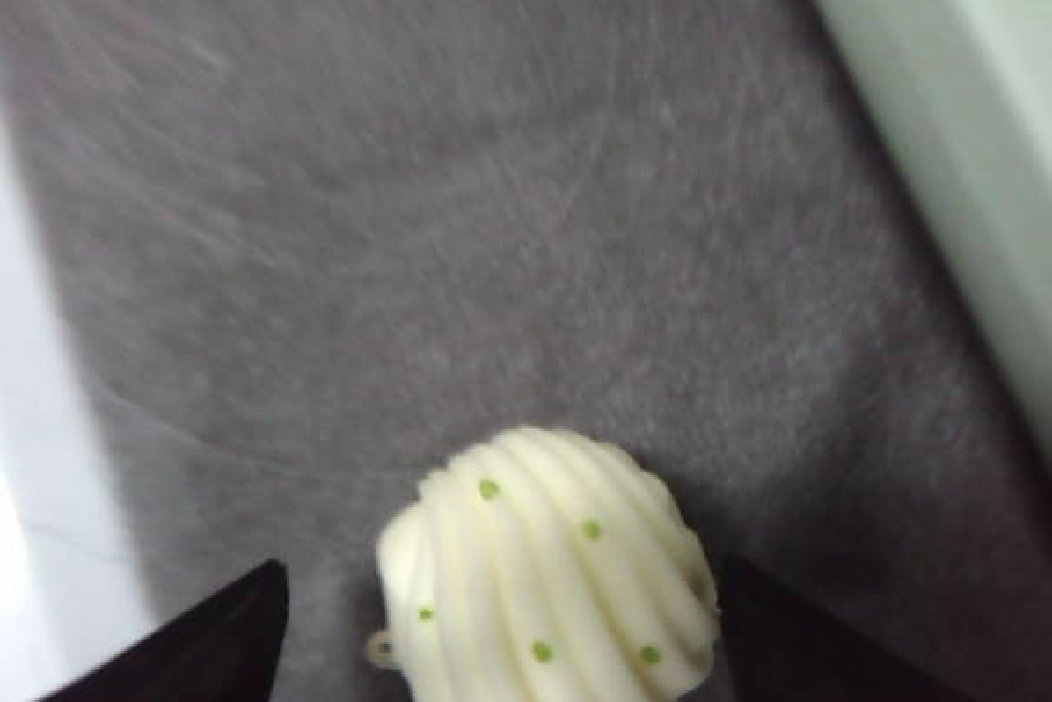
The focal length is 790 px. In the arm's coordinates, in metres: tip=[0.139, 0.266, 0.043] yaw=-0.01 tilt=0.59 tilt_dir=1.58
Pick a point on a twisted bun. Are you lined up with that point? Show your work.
Twisted bun: pixel (542, 636)
Going straight down, the gripper lands at: (509, 585)
Offset right in the picture ≈ 0.005 m
Offset up in the picture ≈ -0.007 m
Picture right, in the arm's axes = (cos(yaw), sin(yaw)) = (cos(-0.01), sin(-0.01)) = (1.000, -0.010)
Picture up, in the arm's axes = (-sin(yaw), cos(yaw)) = (0.010, 1.000)
Move = offset right * picture right + offset up * picture up = 0.005 * (1.000, -0.010) + (-0.007) * (0.010, 1.000) = (0.005, -0.007) m
Target = tip + move = (0.139, 0.266) + (0.005, -0.007) = (0.144, 0.259) m
Distance to move = sqrt(0.005^2 + (-0.007)^2) = 0.009 m
Lined up (within 0.02 m)? 0.009 < 0.02, so yes
